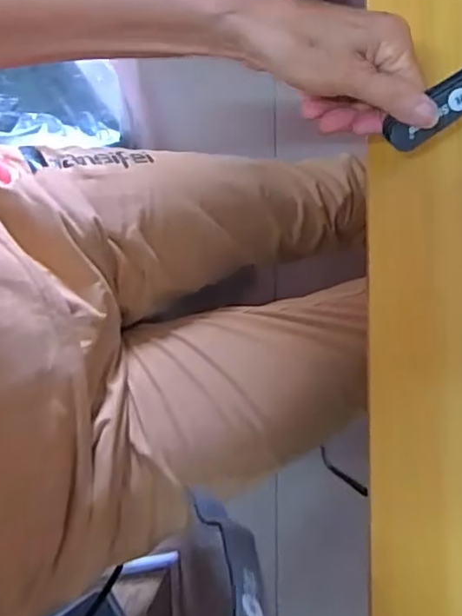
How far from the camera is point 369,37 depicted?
0.265m

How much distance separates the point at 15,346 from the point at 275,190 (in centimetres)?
27.4

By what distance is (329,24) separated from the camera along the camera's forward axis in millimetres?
265

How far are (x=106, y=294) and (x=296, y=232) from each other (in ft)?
0.666

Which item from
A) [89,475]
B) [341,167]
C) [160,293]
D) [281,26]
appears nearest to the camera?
[281,26]

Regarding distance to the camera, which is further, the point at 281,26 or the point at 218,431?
the point at 218,431

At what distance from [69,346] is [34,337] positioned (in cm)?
2.8

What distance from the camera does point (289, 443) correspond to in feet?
1.575

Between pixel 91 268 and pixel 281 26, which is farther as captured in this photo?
pixel 91 268

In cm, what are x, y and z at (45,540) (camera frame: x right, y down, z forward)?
(-10.6, 13.3, 42.2)

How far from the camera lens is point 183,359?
0.506 meters

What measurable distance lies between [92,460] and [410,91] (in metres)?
0.324

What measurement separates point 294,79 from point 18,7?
0.467ft

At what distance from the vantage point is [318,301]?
53.3 cm

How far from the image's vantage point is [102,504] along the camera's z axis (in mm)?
457

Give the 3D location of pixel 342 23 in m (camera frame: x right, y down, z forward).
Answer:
(0.055, -0.142, 0.265)

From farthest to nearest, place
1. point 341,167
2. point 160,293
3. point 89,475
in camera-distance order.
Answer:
point 341,167, point 160,293, point 89,475

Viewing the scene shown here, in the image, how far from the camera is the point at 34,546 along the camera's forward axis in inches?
16.29

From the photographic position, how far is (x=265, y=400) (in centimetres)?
48.6

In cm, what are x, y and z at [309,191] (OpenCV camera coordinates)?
(8.0, -11.8, 57.6)

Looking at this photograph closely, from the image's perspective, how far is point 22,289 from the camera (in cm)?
41.9

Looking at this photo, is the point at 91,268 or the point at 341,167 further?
the point at 341,167

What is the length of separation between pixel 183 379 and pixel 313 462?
1.617ft
